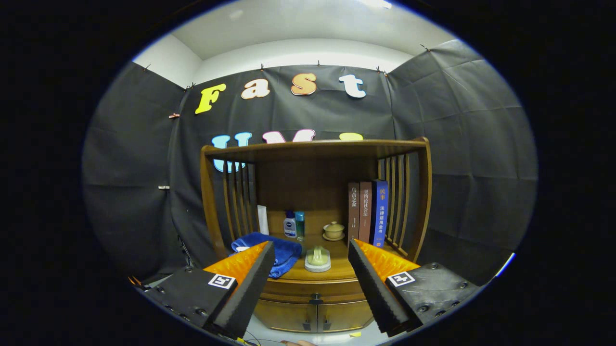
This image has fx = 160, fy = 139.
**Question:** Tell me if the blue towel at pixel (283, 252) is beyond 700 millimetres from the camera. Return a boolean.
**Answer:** False

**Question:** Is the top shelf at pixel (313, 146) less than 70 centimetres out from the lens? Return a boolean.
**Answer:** True

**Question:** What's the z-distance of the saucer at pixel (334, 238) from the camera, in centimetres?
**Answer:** About 56.7 centimetres from the camera.

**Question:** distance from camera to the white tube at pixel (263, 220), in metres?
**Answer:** 0.593 metres, roughly.

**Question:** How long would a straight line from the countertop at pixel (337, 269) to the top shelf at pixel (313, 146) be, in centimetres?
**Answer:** Around 38.3 centimetres, point to point.

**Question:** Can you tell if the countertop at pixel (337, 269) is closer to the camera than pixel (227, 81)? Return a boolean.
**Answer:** True

